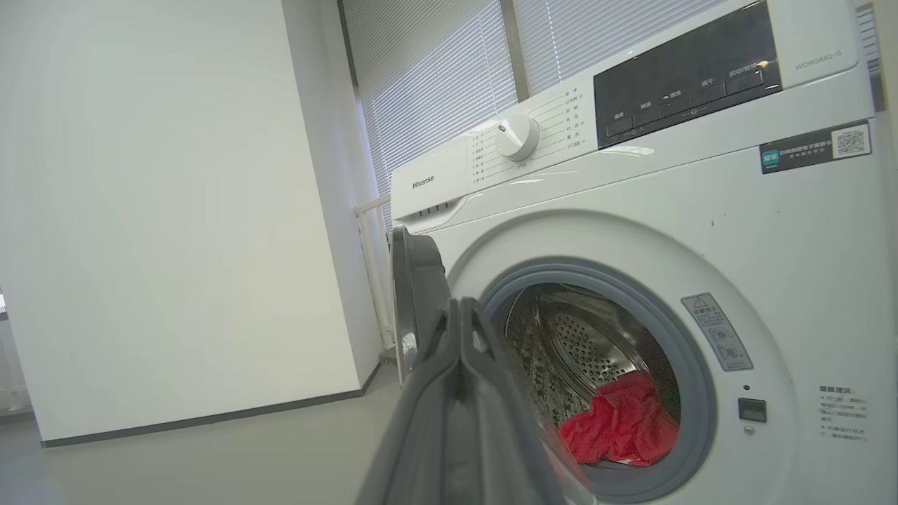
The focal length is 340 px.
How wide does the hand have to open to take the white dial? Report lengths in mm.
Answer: About 57mm.
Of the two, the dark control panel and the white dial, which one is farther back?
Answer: The white dial.
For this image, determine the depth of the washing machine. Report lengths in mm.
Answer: About 265mm.
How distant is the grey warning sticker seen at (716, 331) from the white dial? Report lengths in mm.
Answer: About 294mm.
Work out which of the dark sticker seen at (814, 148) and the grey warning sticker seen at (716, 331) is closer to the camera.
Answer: The dark sticker.
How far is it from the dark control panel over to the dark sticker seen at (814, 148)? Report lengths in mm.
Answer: About 118mm.
